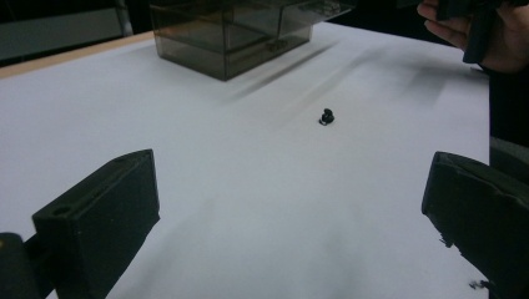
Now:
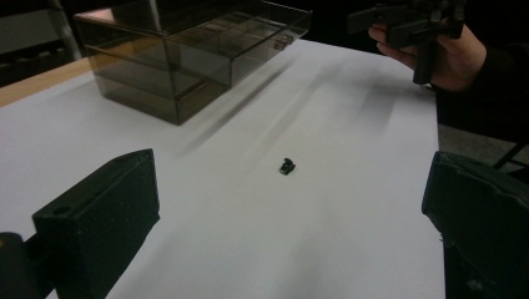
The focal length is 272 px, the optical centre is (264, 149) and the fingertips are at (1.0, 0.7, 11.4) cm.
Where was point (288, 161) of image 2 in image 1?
[328, 112]
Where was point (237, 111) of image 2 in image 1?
[280, 75]
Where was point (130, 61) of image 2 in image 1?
[187, 19]
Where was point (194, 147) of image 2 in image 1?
[236, 98]
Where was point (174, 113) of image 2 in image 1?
[222, 69]
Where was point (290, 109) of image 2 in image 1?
[332, 77]
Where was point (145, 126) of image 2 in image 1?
[193, 80]
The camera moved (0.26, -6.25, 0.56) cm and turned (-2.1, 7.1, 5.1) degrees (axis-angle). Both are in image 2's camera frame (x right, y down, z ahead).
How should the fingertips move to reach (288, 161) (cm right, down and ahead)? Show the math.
Same point in image 1: (328, 112)
Lens distortion: small
With the camera's turn undone = (328, 112) rotated by (2.1, -7.1, -5.1) degrees = (290, 99)
Disparity in y = 99 - 161 = -62 px
Pixels from centre = 99 - 149 = -50 px
Depth = (focal length * move down - pixels from centre * move ahead) / disparity = (272 * (-6.25) - (-50) * 0.56) / (-62) = (-1700 - (-28)) / (-62) = -1672 / (-62) = 27.0 cm
Right of the camera = (x - centre x) * depth / focal length = (288 - 264) * 27.0 / 272 = 2.4 cm
Down from the camera = (y - centre y) * depth / focal length = (161 - 149) * 27.0 / 272 = 1.2 cm
Offset = (right, down, depth) - fingertips = (2.4, 1.2, 27.0) - (1.0, 0.7, 11.4) = (1.4, 0.5, 15.6) cm
If I closed now, would that point be between the fingertips? no
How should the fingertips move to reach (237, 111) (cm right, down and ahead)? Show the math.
Same point in image 1: (280, 75)
Lens distortion: small
With the camera's turn undone = (280, 75) rotated by (2.1, -7.1, -5.1) degrees = (239, 64)
Disparity in y = 64 - 111 = -47 px
Pixels from centre = 64 - 149 = -85 px
Depth = (focal length * move down - pixels from centre * move ahead) / disparity = (272 * (-6.25) - (-85) * 0.56) / (-47) = (-1700 - (-47.6)) / (-47) = -1652.4 / (-47) = 35.2 cm
Right of the camera = (x - centre x) * depth / focal length = (237 - 264) * 35.2 / 272 = -3.5 cm
Down from the camera = (y - centre y) * depth / focal length = (111 - 149) * 35.2 / 272 = -4.9 cm
Offset = (right, down, depth) - fingertips = (-3.5, -4.9, 35.2) - (1.0, 0.7, 11.4) = (-4.5, -5.6, 23.8) cm
If I closed now, would that point be between the fingertips? no
